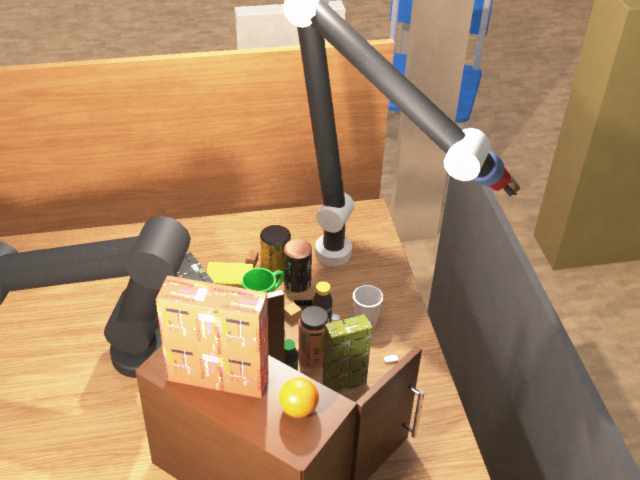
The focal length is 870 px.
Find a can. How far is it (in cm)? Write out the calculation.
Pixel: (273, 247)
Edges: (275, 225), (275, 271)
Size in pixels = 271 - 225 = 46 px
Actual size: about 11.2 cm
Distance from the camera = focal length * actual size / size in pixels = 870 * 11.2 / 46 = 211.8 cm
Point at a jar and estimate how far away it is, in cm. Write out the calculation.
Pixel: (312, 336)
Edges: (298, 335), (323, 337)
Size in pixels = sqrt((323 - 298)^2 + (337 - 335)^2) = 25 px
Actual size: about 5.5 cm
Distance from the camera = focal length * actual size / size in pixels = 870 * 5.5 / 25 = 191.4 cm
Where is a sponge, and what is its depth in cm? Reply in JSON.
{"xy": [228, 273], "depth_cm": 210.3}
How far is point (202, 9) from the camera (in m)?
5.063
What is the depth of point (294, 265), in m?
2.033
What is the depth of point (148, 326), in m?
1.814
